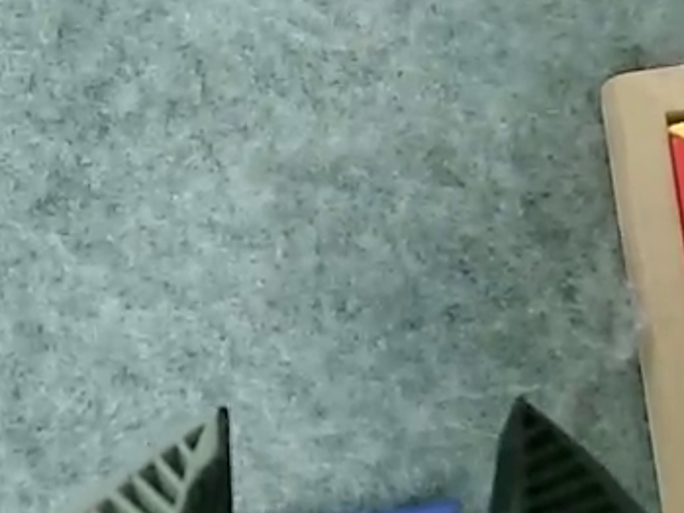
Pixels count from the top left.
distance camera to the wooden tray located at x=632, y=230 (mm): 193
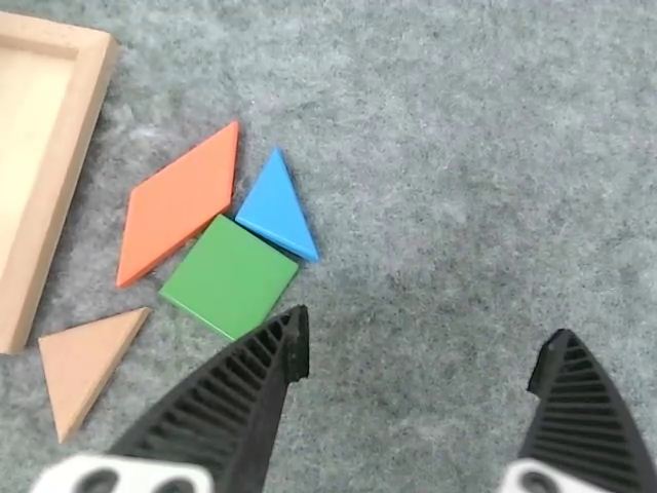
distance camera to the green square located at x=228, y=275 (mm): 166
